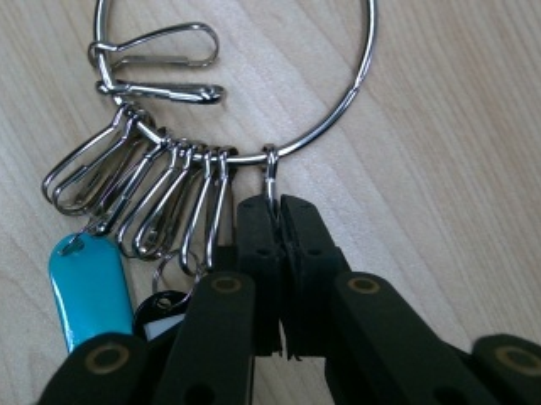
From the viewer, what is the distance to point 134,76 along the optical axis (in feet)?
0.36

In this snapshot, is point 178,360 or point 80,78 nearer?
point 178,360

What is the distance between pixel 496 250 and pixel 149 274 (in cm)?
10.9

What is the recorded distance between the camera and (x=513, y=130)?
121 mm

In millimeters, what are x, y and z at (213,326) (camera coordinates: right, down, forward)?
(-10, 21, 60)

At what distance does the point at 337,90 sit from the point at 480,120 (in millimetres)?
46

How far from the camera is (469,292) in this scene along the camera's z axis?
0.397 feet

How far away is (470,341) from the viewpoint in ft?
0.40

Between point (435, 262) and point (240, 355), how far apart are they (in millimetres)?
86

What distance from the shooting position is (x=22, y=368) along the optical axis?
0.11 m

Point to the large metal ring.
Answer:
(240, 102)

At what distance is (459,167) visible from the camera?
120 mm

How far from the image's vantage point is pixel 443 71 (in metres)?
0.12

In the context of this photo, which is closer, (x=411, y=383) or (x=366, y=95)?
(x=411, y=383)

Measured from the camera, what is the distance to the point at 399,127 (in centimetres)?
11.8

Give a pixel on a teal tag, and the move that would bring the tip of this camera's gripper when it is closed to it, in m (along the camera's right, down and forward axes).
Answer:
(90, 286), offset (-0.052, 0.016, -0.011)

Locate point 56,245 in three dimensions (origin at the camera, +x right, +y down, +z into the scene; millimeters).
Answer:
(-65, 13, 107)

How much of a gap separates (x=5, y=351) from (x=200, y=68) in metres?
0.11
